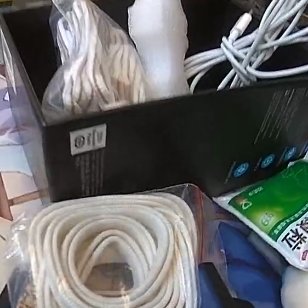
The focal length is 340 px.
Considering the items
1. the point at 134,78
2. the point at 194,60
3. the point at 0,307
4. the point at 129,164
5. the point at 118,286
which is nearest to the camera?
the point at 0,307

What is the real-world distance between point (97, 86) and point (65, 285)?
79mm

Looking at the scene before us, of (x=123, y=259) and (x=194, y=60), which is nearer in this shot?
(x=123, y=259)

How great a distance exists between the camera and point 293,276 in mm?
140

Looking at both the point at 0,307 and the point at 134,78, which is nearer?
the point at 0,307

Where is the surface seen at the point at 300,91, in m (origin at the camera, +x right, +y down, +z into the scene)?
(0.074, -0.032, 0.158)

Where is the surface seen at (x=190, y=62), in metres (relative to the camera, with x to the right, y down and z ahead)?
(0.024, -0.057, 0.206)

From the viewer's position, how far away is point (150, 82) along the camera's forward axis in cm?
19.0

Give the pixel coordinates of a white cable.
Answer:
(261, 43)

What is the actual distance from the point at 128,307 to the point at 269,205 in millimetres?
101

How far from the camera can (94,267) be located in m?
0.108

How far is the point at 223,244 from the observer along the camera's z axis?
0.544 ft

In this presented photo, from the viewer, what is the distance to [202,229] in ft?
0.461

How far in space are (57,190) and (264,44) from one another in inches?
5.35

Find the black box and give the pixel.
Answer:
(195,142)

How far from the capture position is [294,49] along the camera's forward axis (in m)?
0.200

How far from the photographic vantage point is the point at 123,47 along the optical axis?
0.188 meters

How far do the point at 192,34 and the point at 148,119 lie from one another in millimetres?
147

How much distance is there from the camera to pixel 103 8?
197 millimetres
